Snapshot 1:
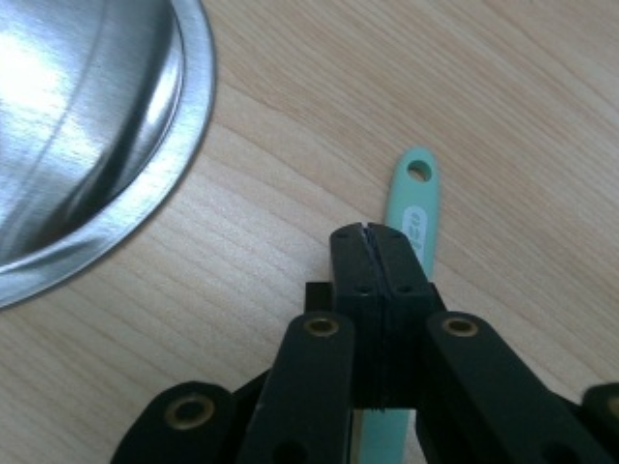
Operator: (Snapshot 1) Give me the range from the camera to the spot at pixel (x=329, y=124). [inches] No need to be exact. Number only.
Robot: 5
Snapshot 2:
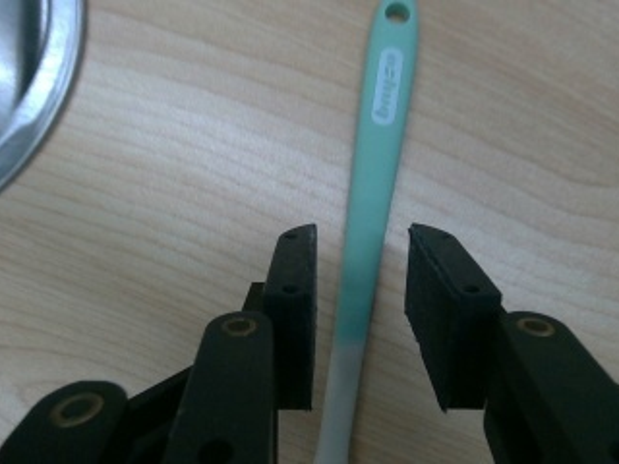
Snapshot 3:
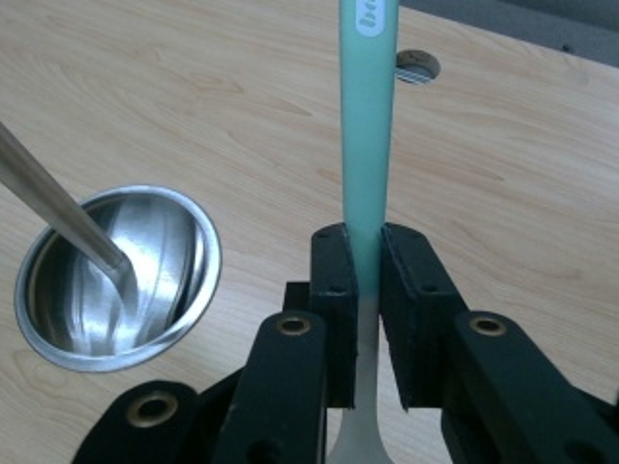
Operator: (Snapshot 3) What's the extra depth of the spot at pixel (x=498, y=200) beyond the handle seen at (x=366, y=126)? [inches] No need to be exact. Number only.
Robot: 10
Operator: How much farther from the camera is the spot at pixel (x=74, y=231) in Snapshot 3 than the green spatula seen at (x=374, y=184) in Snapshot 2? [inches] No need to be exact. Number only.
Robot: 5
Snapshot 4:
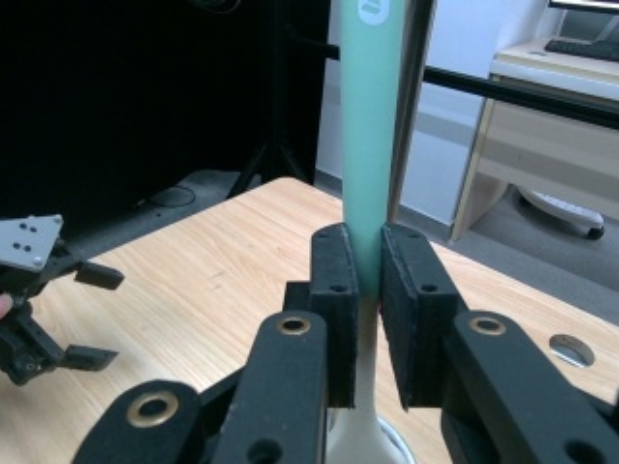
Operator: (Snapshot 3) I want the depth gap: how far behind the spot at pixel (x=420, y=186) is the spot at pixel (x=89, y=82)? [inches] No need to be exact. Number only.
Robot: 3
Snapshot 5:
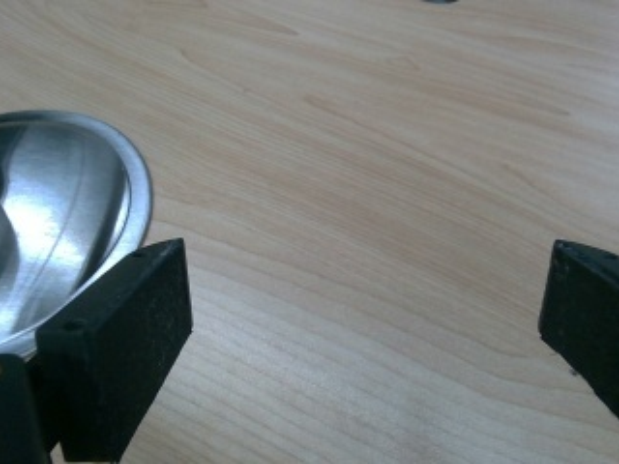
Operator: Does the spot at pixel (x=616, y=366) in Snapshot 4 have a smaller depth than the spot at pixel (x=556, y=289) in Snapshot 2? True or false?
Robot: false
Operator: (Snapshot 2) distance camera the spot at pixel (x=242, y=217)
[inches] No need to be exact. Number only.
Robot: 5
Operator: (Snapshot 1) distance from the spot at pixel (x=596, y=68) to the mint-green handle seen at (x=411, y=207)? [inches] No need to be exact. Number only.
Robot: 4
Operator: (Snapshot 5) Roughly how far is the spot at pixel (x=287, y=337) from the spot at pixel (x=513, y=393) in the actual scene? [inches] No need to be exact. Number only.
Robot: 4
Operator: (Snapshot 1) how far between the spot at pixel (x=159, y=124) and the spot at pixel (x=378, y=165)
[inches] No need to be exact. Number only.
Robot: 3
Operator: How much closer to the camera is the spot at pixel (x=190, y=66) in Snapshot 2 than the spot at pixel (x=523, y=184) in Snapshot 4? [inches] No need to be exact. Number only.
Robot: 52
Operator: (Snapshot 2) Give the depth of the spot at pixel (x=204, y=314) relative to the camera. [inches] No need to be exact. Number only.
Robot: 5
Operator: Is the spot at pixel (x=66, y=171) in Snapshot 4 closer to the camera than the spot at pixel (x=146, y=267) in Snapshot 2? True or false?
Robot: false
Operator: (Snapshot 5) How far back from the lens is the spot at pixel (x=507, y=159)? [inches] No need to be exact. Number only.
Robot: 9
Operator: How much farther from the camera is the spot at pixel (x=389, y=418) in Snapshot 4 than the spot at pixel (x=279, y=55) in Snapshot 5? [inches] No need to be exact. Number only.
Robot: 5
